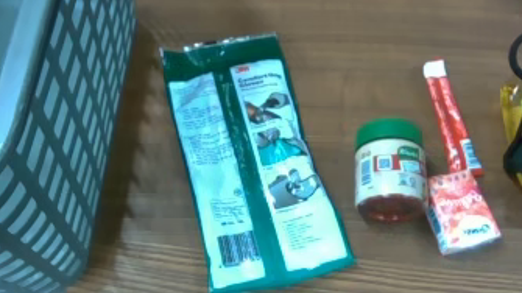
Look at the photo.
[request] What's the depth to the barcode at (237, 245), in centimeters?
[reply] 47.5 cm
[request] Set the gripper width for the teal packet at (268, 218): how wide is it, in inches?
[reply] 4.8 in
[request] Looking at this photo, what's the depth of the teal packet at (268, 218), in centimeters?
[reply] 48.8 cm
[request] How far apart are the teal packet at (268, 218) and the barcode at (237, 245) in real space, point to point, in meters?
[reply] 0.040 m
